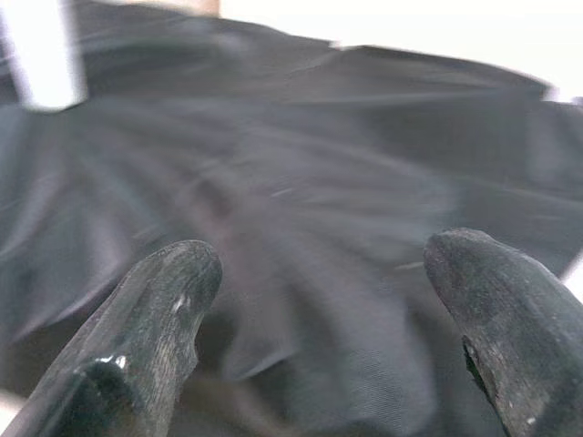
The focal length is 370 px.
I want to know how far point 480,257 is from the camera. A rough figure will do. 3 in
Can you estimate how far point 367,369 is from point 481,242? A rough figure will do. 2 in
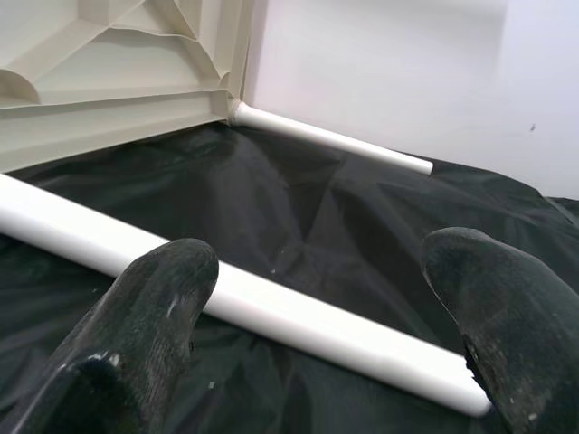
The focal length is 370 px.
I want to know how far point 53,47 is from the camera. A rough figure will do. 12 in
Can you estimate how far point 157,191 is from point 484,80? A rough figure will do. 22 in
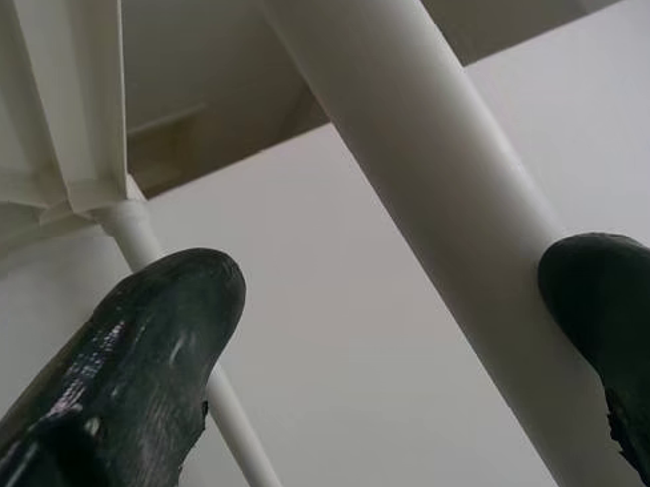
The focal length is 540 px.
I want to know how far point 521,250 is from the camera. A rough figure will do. 4 in
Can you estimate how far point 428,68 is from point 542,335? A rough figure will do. 2 in
